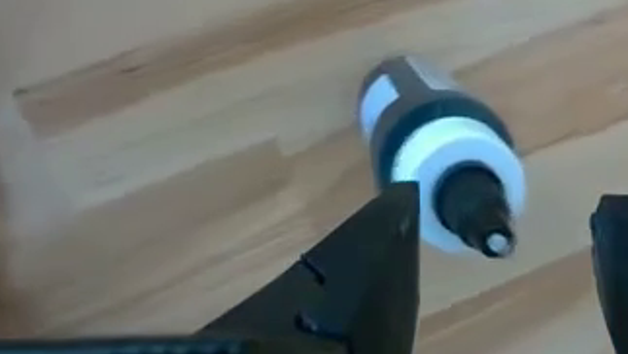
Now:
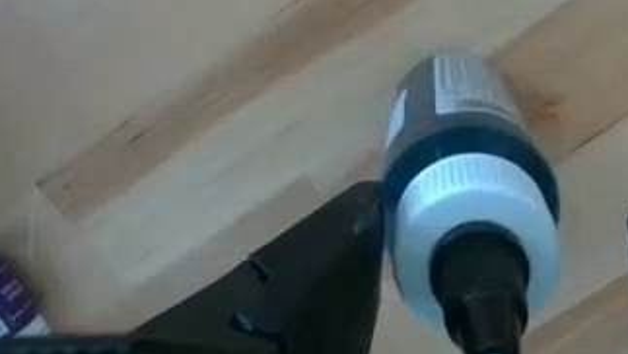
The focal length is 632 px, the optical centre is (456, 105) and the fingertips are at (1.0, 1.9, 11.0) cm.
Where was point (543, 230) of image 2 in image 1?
[517, 175]
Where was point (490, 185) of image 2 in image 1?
[483, 137]
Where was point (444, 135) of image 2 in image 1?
[442, 102]
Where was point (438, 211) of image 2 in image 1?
[443, 151]
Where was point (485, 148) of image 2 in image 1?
[474, 116]
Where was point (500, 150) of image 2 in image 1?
[485, 120]
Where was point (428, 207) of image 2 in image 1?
[435, 148]
